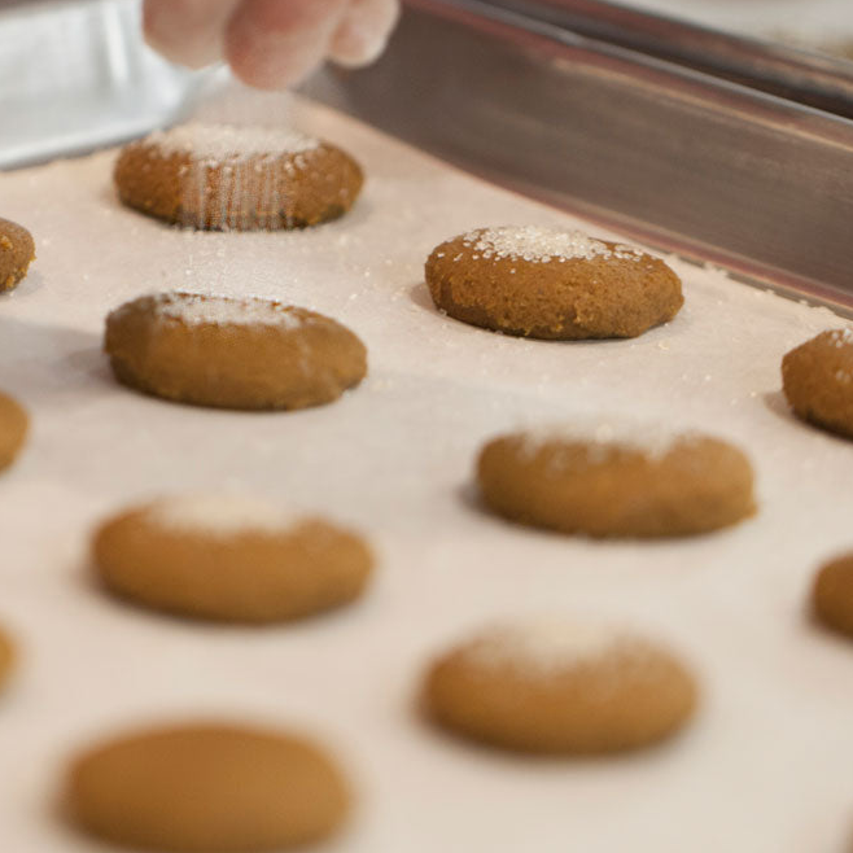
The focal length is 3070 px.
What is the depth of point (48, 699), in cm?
56.2
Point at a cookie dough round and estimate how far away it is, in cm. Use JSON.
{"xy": [209, 792], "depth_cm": 52.5}
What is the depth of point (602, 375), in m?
0.708
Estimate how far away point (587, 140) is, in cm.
83.9
